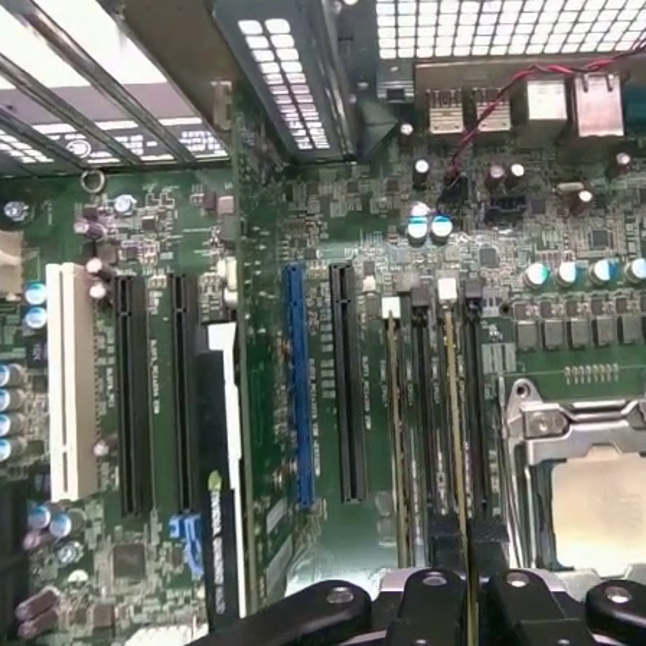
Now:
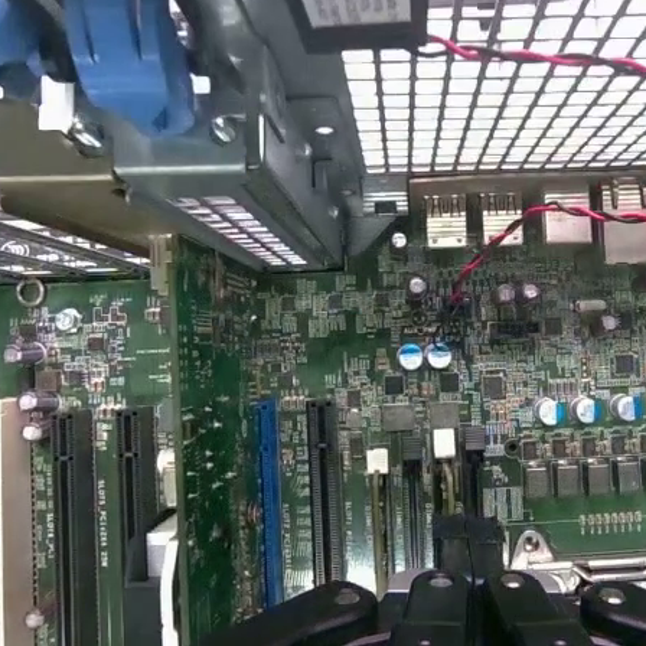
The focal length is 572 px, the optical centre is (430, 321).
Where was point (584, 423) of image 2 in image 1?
[567, 283]
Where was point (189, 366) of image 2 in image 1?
[245, 191]
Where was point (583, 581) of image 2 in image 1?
[568, 421]
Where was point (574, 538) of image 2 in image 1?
[560, 386]
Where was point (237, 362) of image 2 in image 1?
[274, 214]
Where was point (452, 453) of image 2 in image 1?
[454, 297]
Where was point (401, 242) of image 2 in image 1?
[408, 131]
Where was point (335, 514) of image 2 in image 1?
[355, 364]
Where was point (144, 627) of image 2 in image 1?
[212, 386]
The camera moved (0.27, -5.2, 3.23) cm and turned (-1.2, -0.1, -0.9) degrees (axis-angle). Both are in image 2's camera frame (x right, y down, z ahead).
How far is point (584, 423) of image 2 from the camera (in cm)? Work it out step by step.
Same point in image 1: (567, 283)
Lens distortion: small
Corrected for the turn = (567, 283) rotated by (1.2, 0.1, 0.9) degrees = (569, 273)
Disparity in y = 273 - 423 = -150 px
Pixels from centre = 273 - 321 = -48 px
Depth = (focal length * move down - pixels from centre * move ahead) / disparity = (572 * (-5.2) - (-48) * 3.23) / (-150) = (-2974.4 - (-155.04)) / (-150) = -2819.36 / (-150) = 18.8 cm
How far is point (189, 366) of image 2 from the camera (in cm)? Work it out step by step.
Same point in image 1: (245, 191)
Lens distortion: small
Corrected for the turn = (245, 191) rotated by (1.2, 0.1, 0.9) degrees = (247, 176)
Disparity in y = 176 - 366 = -190 px
Pixels from centre = 176 - 321 = -145 px
Depth = (focal length * move down - pixels from centre * move ahead) / disparity = (572 * (-5.2) - (-145) * 3.23) / (-190) = (-2974.4 - (-468.35)) / (-190) = -2506.05 / (-190) = 13.2 cm
